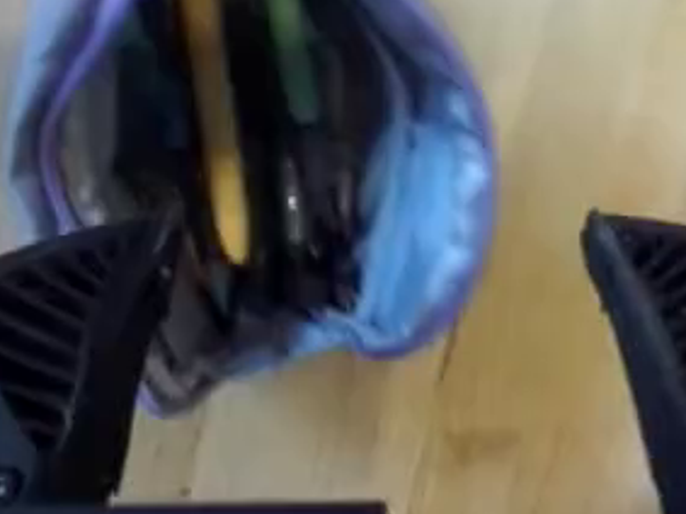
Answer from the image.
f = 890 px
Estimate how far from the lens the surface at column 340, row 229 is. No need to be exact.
29cm
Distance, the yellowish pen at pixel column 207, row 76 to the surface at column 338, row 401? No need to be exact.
15cm
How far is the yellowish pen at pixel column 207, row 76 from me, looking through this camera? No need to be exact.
26cm
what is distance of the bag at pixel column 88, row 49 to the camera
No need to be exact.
22cm
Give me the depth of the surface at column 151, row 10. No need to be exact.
25cm
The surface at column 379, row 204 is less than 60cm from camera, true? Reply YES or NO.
YES
